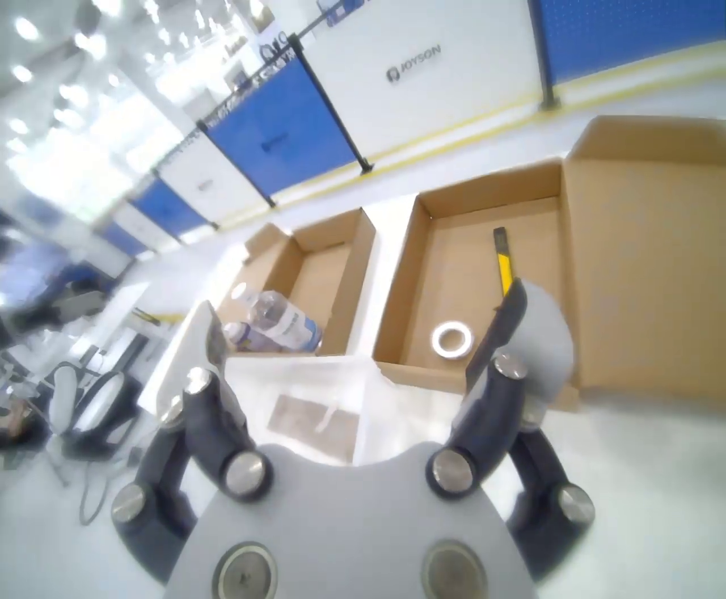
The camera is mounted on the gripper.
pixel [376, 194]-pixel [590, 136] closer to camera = pixel [590, 136]
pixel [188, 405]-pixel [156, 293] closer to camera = pixel [188, 405]
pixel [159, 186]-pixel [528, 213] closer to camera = pixel [528, 213]
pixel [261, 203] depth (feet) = 11.1
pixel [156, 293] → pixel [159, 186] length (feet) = 4.7
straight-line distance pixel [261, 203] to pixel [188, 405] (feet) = 12.0
